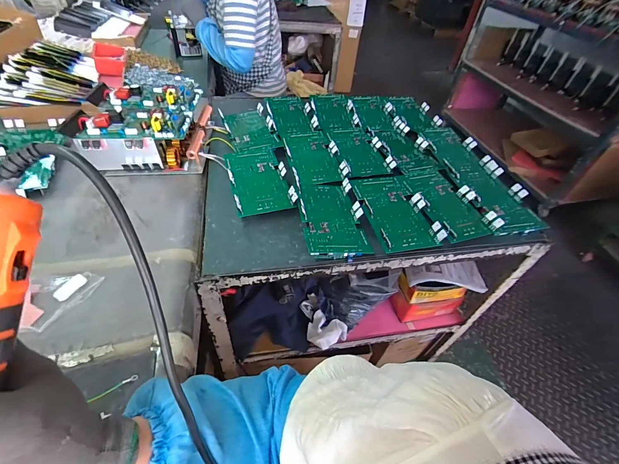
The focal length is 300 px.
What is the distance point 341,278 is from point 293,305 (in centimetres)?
16.5

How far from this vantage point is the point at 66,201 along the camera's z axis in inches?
25.89

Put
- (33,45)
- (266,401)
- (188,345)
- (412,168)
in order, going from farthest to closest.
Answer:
(33,45) > (412,168) > (188,345) > (266,401)

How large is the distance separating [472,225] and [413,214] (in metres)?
0.147

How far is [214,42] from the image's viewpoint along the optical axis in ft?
4.103

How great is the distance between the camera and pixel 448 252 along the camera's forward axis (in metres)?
0.662

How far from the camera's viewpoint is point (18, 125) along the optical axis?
782 mm

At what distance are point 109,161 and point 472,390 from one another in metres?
0.827

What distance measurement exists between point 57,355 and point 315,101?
0.998 meters

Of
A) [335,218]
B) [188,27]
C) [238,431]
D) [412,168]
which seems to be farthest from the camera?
[188,27]

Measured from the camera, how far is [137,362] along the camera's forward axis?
424 mm

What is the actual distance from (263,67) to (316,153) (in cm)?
84.0

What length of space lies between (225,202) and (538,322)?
92.5 cm

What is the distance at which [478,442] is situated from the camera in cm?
17.2

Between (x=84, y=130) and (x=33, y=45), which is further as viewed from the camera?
(x=33, y=45)

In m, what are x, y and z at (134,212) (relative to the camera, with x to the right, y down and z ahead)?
(-0.373, -0.042, 0.642)

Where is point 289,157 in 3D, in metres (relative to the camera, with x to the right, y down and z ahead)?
(-0.054, -0.198, 0.801)

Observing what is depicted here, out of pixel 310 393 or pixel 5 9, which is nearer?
pixel 310 393

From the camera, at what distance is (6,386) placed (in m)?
0.173

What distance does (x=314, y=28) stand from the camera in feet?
7.405

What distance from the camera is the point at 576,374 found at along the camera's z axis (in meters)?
0.807

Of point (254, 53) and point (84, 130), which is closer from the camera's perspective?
point (84, 130)

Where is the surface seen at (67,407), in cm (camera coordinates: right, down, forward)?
(-15.2, 11.0, 18.9)
